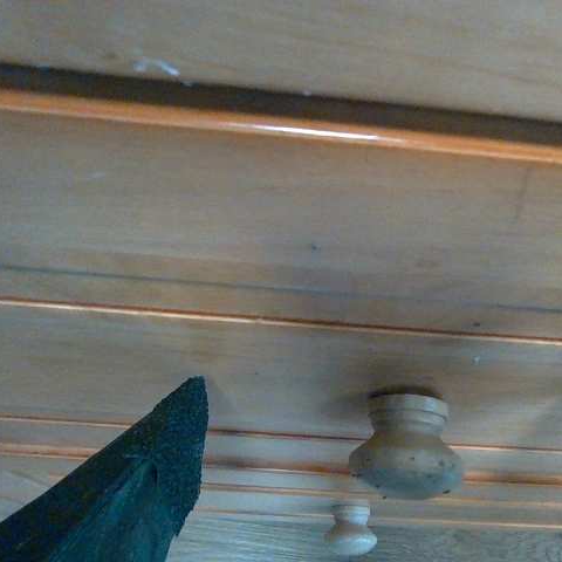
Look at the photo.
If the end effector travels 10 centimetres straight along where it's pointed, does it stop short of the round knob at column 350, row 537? no
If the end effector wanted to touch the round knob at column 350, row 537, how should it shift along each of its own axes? 0.8 centimetres left / 14.3 centimetres down / 5.5 centimetres forward
